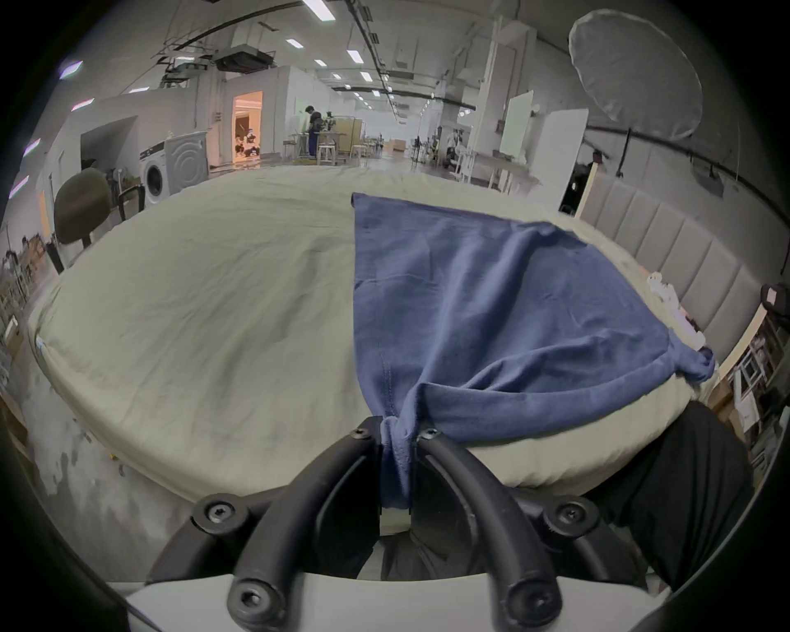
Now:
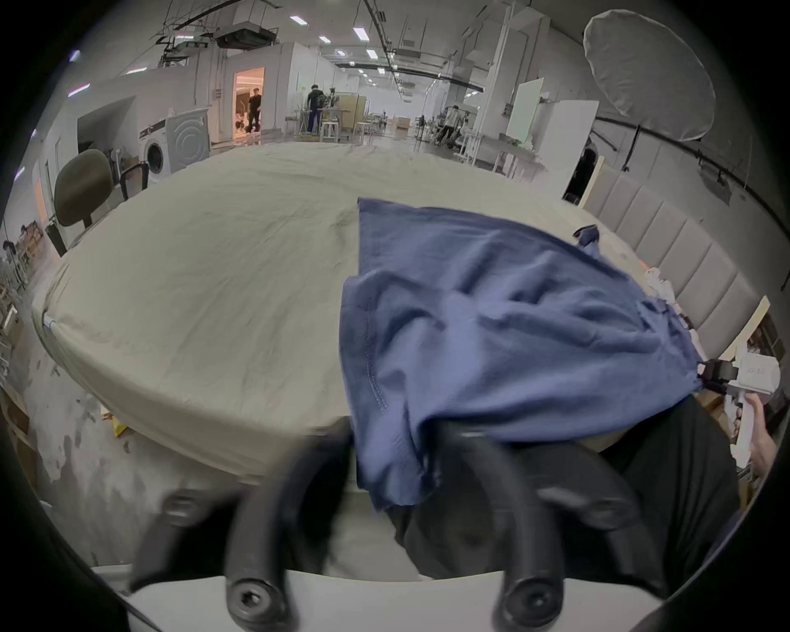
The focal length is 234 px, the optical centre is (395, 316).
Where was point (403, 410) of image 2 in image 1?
moved
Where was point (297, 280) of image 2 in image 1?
[259, 313]
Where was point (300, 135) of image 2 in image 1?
[299, 158]
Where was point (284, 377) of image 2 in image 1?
[233, 424]
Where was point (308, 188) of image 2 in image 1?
[289, 212]
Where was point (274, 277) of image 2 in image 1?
[237, 310]
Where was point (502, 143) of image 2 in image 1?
[496, 160]
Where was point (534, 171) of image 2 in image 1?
[529, 186]
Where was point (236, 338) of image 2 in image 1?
[192, 377]
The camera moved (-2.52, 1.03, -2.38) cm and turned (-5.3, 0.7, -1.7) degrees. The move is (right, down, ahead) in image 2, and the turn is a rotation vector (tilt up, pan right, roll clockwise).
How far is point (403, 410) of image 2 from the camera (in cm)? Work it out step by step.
In image 1: it moved, so can't triangulate
Depth by eye ~ 12.4 cm
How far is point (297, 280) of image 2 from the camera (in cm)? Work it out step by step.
In image 1: (259, 313)
Lens distortion: too large to triangulate
Depth by eye ~ 18.6 cm
